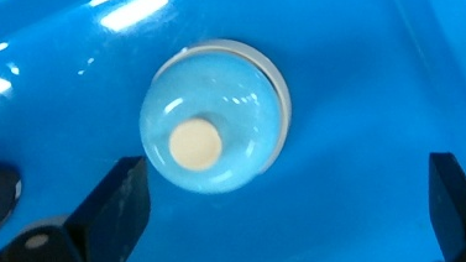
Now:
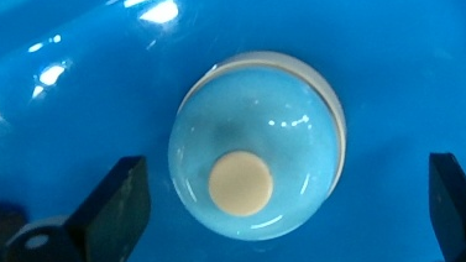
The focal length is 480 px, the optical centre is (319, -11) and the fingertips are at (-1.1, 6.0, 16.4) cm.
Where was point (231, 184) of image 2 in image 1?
[188, 145]
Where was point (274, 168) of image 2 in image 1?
[224, 133]
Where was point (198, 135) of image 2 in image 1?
[163, 105]
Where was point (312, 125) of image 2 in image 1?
[258, 101]
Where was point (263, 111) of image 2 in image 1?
[218, 88]
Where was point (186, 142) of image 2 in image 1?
[153, 111]
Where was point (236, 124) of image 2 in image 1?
[195, 97]
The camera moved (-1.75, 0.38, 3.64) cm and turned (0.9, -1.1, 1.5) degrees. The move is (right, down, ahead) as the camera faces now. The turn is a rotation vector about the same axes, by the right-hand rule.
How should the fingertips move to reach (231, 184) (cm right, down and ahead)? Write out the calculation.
Same point in image 1: (188, 145)
Lens distortion: small
Corrected for the turn = (188, 145) rotated by (-0.9, 1.1, -1.5) degrees = (201, 156)
Parallax in x = 201 - 231 = -30 px
Pixels from centre = 201 - 319 = -118 px
Depth = (focal length * move right - pixels from centre * move ahead) / parallax = (480 * (-1.75) - (-118) * 3.64) / (-30) = (-840 - (-429.52)) / (-30) = -410.48 / (-30) = 13.7 cm
Right of the camera = (x - centre x) * depth / focal length = (231 - 319) * 13.7 / 480 = -2.5 cm
Down from the camera = (y - centre y) * depth / focal length = (184 - (-11)) * 13.7 / 480 = 5.6 cm
Offset = (right, down, depth) - fingertips = (-2.5, 5.6, 13.7) - (-1.1, 6.0, 16.4) = (-1.4, -0.4, -2.7) cm
Between the fingers? maybe
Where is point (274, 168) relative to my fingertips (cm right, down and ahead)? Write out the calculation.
Same point in image 1: (224, 133)
Lens distortion: small
Corrected for the turn = (224, 133) rotated by (-0.9, 1.1, -1.5) degrees = (237, 143)
Parallax in x = 237 - 274 = -37 px
Pixels from centre = 237 - 319 = -82 px
Depth = (focal length * move right - pixels from centre * move ahead) / parallax = (480 * (-1.75) - (-82) * 3.64) / (-37) = (-840 - (-298.48)) / (-37) = -541.52 / (-37) = 14.6 cm
Right of the camera = (x - centre x) * depth / focal length = (274 - 319) * 14.6 / 480 = -1.4 cm
Down from the camera = (y - centre y) * depth / focal length = (168 - (-11)) * 14.6 / 480 = 5.4 cm
Offset = (right, down, depth) - fingertips = (-1.4, 5.4, 14.6) - (-1.1, 6.0, 16.4) = (-0.3, -0.6, -1.8) cm
Between the fingers? yes
